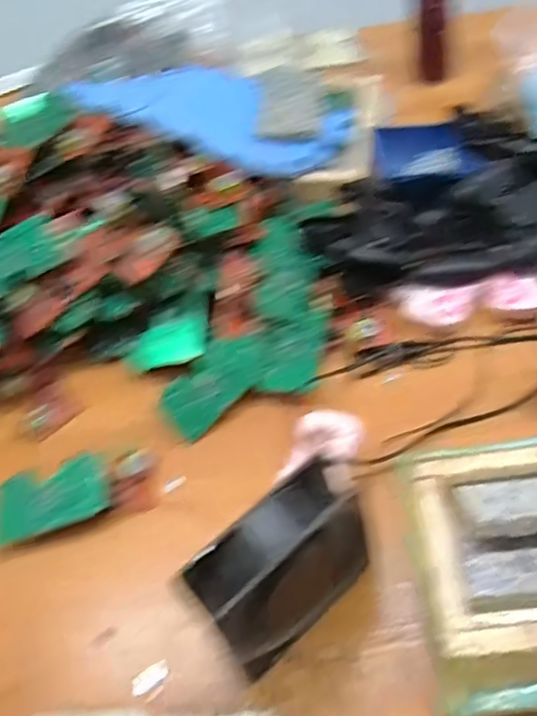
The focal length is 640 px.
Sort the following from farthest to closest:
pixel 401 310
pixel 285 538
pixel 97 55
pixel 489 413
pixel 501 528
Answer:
pixel 97 55
pixel 401 310
pixel 489 413
pixel 501 528
pixel 285 538

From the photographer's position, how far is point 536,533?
0.442 m

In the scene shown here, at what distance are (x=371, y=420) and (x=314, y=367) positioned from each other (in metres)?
0.071

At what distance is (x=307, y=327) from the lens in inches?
24.20

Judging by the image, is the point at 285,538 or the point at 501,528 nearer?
the point at 285,538

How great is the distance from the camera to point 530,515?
1.483ft

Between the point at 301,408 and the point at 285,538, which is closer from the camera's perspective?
the point at 285,538

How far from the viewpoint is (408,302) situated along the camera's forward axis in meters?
0.618

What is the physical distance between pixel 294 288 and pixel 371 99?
0.383 meters

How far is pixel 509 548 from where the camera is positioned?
460 millimetres

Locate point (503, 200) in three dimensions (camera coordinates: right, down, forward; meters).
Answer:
(0.244, -0.163, 0.626)

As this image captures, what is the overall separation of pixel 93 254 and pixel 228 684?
38.4 centimetres

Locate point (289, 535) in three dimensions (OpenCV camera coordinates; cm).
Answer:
(1.4, 10.2, 39.5)

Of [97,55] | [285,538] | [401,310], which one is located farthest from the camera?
[97,55]

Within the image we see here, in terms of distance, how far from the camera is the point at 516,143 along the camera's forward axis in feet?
2.163

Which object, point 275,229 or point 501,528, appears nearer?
point 501,528

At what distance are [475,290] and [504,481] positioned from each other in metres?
0.217

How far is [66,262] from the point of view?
2.064 feet

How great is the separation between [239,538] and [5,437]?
33.3 cm

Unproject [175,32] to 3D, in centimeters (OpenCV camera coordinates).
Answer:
(-13.9, -48.1, 89.8)

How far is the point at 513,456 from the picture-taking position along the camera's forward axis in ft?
1.565

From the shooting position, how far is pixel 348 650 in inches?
18.46

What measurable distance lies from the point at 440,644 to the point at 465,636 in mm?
17
